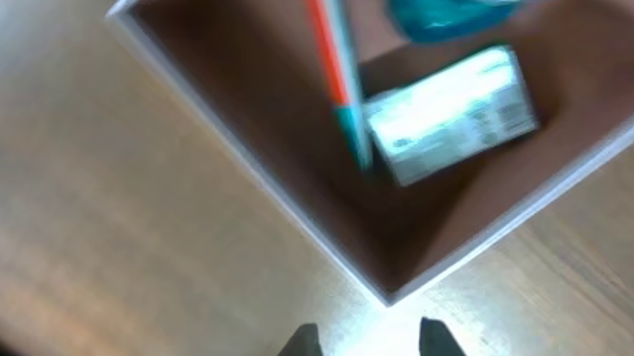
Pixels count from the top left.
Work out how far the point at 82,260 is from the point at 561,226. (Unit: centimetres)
Estimated: 33.3cm.
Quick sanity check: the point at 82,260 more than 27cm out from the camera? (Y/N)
Y.
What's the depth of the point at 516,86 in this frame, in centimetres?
It's roughly 26.9cm from the lens.
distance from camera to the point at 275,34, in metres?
0.303m.
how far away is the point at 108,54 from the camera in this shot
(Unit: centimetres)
I'd estimate 32.3cm.
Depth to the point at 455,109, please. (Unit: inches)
It's 10.8in away.
